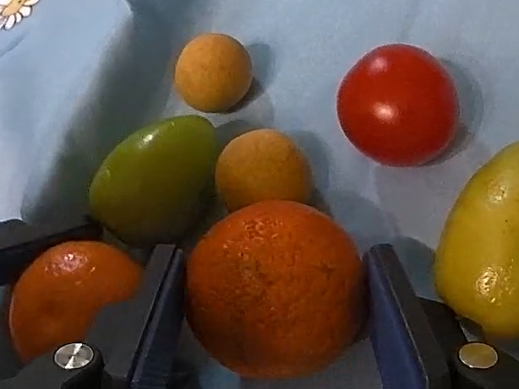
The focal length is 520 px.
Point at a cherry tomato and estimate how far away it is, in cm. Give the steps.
Pixel: (396, 99)
Opposite edges: (396, 44), (396, 165)
Span in the image = 165 - 44 = 121 px
Physical span: about 3.0 cm
Distance = focal length * physical span / span in the image = 520 * 3.0 / 121 = 12.9 cm
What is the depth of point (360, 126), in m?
0.127
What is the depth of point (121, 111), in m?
0.178
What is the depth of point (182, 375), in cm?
13.2
